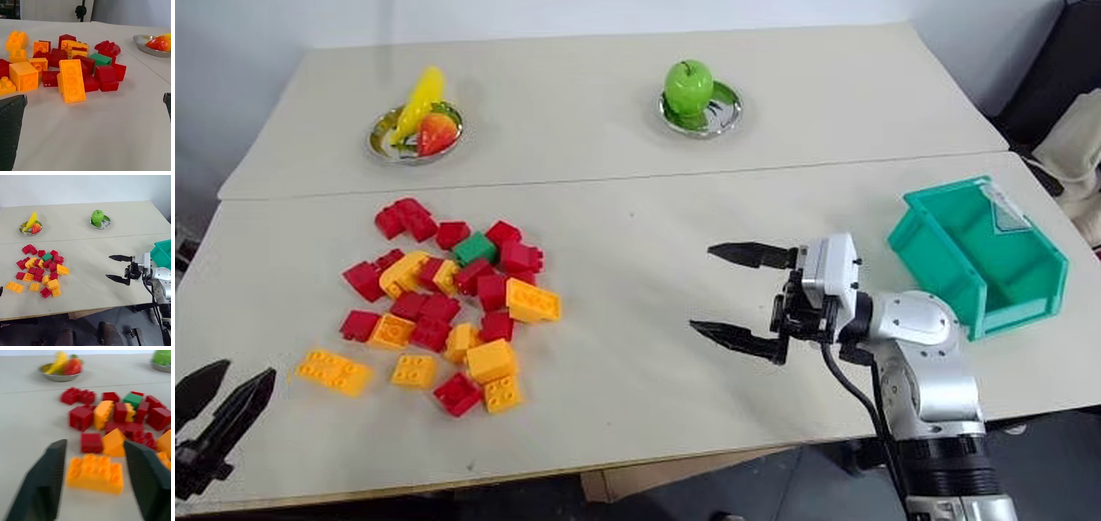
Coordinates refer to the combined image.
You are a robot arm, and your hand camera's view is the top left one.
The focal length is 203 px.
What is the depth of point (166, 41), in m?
0.542
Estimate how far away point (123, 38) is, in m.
0.650
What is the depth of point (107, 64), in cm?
40.0
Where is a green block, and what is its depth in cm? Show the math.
Pixel: (100, 58)
Opposite edges: (88, 56), (110, 64)
Span in pixels = √((110 − 88)² + (64 − 56)²) = 23 px
True span ≈ 4.5 cm
Depth = focal length × true span ÷ span in pixels = 203 × 4.5 ÷ 23 = 39.7 cm
